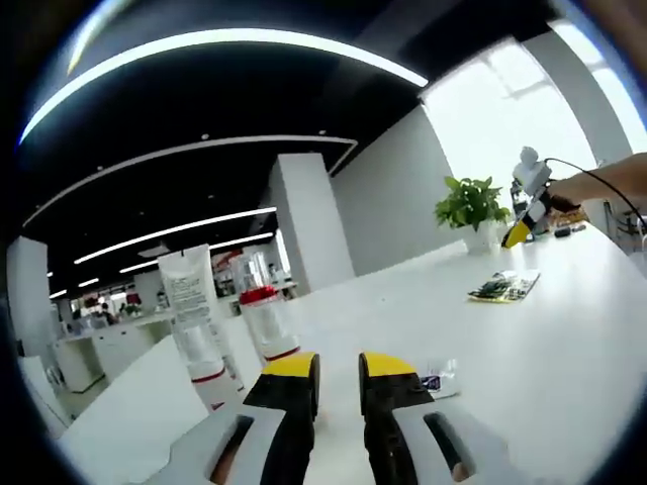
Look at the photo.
> Say how far the small silver sachet near (437, 376) is from the pouch near (502, 288). A rough figure will do. Use a full sentence.
Between the small silver sachet near (437, 376) and the pouch near (502, 288), the distance is 26 centimetres.
> Say how far the surface at (248, 135) is from the potted plant near (470, 204). A rough figure will do. Use a full sentence.
Between the surface at (248, 135) and the potted plant near (470, 204), the distance is 261 centimetres.
> Say how far the surface at (413, 214) is from the tall white tube near (187, 293). A rough figure will do. Use a full sentence.
Between the surface at (413, 214) and the tall white tube near (187, 293), the distance is 284 centimetres.
> Say how far the surface at (419, 394) is from the surface at (401, 385). A rough figure will do. Use a full sentence.
Between the surface at (419, 394) and the surface at (401, 385), the distance is 1 centimetre.
> Say how far the surface at (311, 152) is from the surface at (400, 156). A rough figure will do. Use a full sentence.
Between the surface at (311, 152) and the surface at (400, 156), the distance is 148 centimetres.
